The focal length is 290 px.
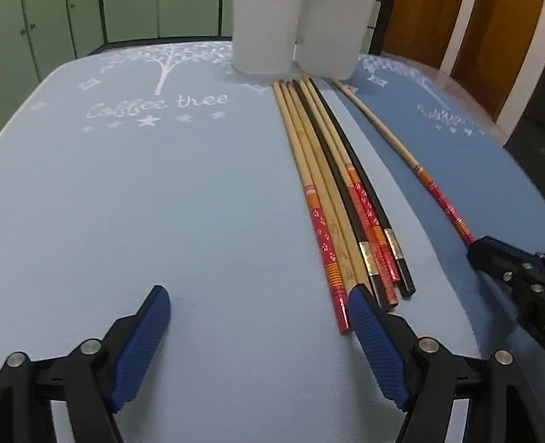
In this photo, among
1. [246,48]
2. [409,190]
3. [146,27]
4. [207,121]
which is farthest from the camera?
[146,27]

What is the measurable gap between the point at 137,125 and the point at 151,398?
7.49 inches

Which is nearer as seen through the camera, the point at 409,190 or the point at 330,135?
the point at 409,190

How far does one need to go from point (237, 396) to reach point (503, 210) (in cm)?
25.0

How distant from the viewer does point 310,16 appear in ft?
0.765

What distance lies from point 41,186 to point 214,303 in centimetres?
14.7

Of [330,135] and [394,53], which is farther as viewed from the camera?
[394,53]

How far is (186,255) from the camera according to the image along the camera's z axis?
0.446ft

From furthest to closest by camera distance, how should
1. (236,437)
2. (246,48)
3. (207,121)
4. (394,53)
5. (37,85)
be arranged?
1. (394,53)
2. (37,85)
3. (246,48)
4. (207,121)
5. (236,437)

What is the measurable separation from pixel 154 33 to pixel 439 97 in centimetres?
211.7

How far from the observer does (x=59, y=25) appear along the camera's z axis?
1.034 m

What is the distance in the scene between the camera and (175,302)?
0.121 metres

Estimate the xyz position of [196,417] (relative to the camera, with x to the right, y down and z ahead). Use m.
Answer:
(-0.029, 0.077, 0.091)

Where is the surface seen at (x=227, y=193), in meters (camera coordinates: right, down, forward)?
(-0.026, -0.016, 0.165)

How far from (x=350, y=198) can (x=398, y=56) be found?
2858mm

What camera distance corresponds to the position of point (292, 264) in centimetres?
14.1

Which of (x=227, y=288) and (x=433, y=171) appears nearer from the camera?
(x=227, y=288)

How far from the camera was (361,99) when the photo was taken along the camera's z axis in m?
0.267

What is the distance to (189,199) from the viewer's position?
15.9 cm

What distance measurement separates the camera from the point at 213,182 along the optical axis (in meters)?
0.169

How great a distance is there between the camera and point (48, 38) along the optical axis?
0.976m

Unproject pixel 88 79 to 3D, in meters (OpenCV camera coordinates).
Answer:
(-0.209, -0.161, 0.248)

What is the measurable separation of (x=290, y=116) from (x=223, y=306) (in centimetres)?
16.1
